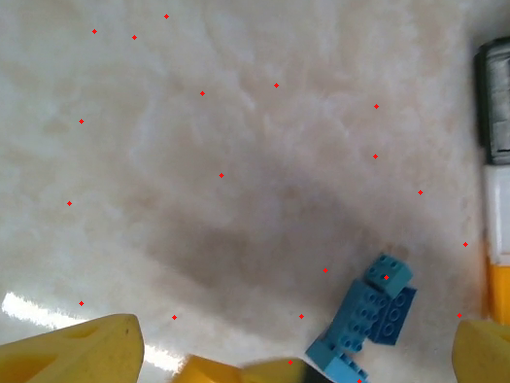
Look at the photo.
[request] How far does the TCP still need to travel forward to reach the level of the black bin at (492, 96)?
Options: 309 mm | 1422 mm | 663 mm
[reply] 309 mm
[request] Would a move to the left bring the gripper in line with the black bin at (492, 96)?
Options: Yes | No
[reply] No
